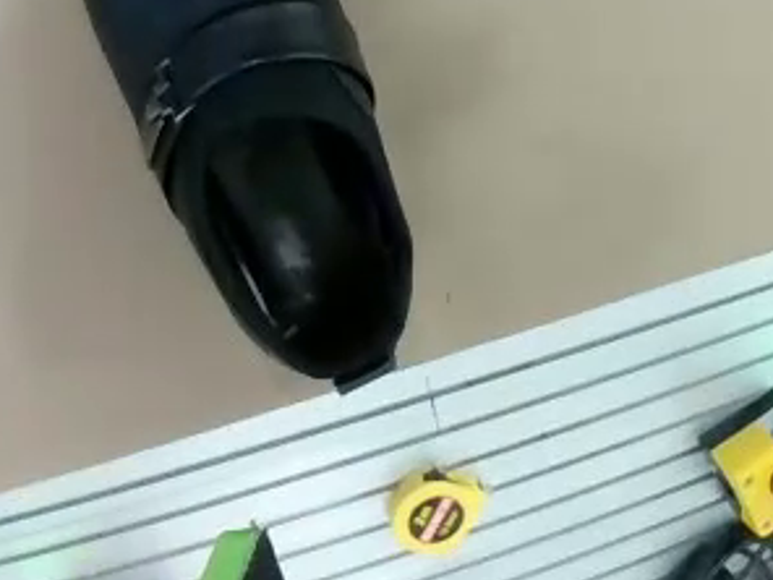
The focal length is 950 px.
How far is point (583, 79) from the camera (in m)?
0.424
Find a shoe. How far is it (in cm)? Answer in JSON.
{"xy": [225, 37], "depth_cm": 28.5}
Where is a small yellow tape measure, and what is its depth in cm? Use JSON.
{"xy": [434, 508], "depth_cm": 63.1}
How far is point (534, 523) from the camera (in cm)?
68.8
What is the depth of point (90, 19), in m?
0.339
